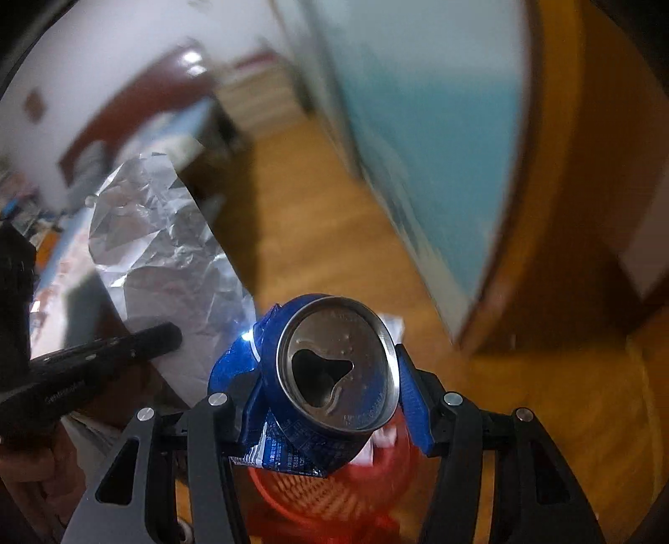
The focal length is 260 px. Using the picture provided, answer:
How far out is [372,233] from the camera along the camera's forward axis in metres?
0.825

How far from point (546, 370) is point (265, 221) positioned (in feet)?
3.622

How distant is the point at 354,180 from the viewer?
0.995 meters

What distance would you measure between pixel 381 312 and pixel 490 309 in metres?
0.325

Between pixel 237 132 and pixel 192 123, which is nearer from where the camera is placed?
pixel 192 123

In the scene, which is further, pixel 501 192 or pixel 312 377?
pixel 501 192

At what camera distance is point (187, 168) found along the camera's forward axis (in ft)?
2.805

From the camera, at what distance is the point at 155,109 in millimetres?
1270

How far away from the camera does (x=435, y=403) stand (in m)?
0.077

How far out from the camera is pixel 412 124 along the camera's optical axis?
1.034ft

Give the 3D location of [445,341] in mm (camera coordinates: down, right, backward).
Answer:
(134, 276, -585)

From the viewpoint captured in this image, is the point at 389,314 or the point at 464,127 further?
the point at 389,314

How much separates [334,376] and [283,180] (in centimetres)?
121.0

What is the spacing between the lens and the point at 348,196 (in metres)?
0.955

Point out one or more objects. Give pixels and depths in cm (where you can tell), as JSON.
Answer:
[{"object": "can", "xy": [334, 368], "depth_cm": 10.7}, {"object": "red basket", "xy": [317, 490], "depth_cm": 39.0}, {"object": "foil wrapper", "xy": [159, 234]}]

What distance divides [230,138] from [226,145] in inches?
2.40

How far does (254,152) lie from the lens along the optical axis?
1.479 meters

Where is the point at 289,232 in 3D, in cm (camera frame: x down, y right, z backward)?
(-20.3, -16.8, -93.9)
